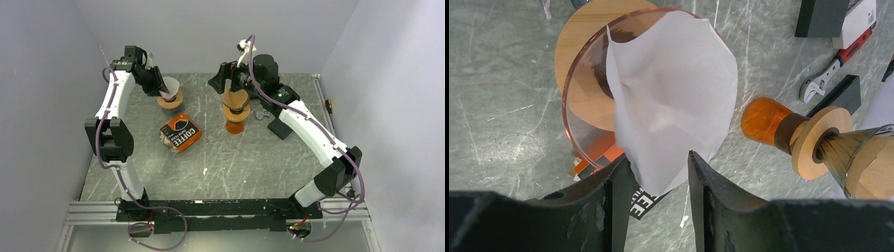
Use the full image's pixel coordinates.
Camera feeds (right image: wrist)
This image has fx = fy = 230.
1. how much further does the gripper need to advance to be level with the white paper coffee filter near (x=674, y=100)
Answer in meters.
0.027 metres
